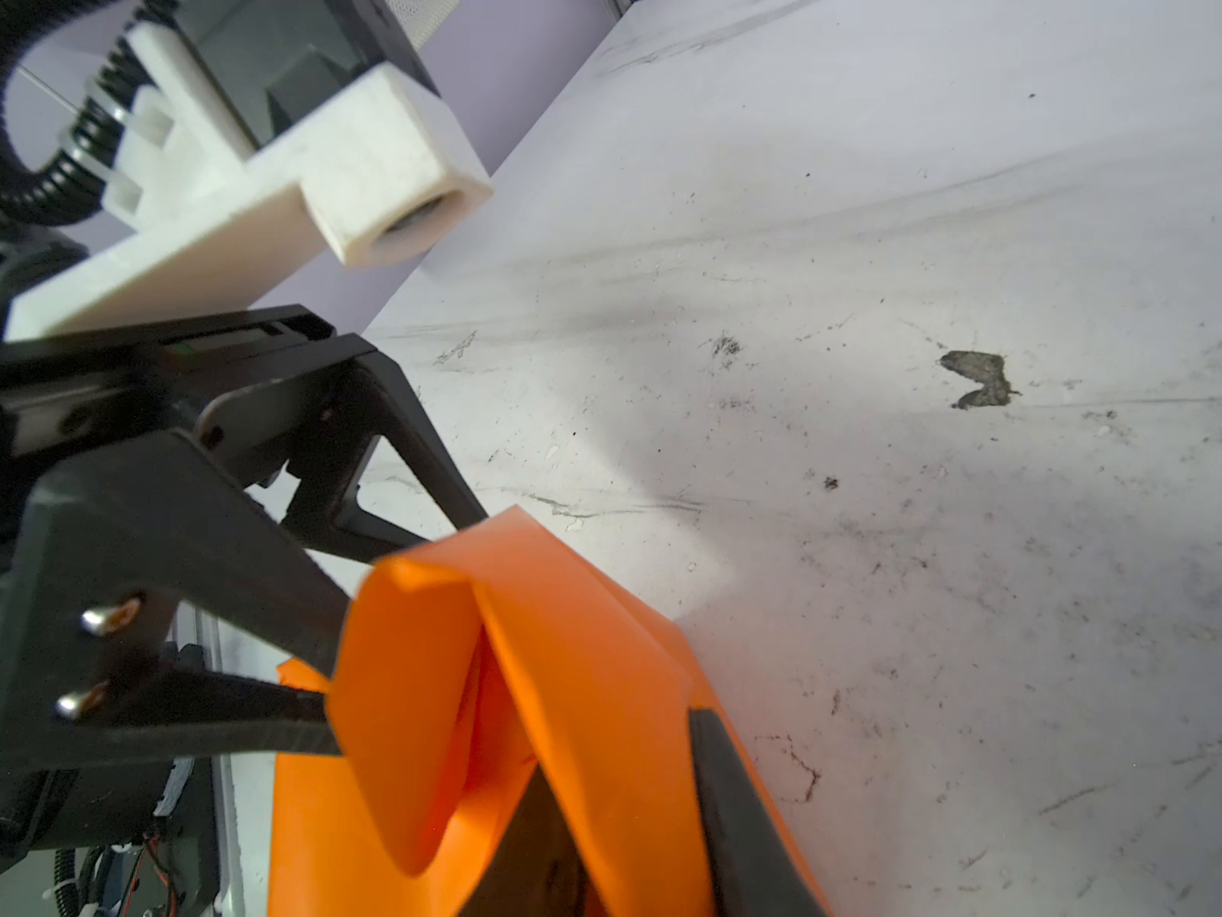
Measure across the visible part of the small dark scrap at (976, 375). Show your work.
Physical size ≈ 2.4 cm
Endpoints: (975, 350), (979, 407)
Size in the image = √((979 - 975)² + (407 - 350)²) = 57 px
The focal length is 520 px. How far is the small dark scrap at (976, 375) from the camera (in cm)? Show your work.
Distance from the camera = focal length · physical size / size in the image = 520 · 2.4 / 57 = 21.9 cm
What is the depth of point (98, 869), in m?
0.347
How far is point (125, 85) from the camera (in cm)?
10.0
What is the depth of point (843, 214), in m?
0.294
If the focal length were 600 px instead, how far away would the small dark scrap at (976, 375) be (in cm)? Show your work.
Distance from the camera = focal length · physical size / size in the image = 600 · 2.4 / 57 = 25.3 cm
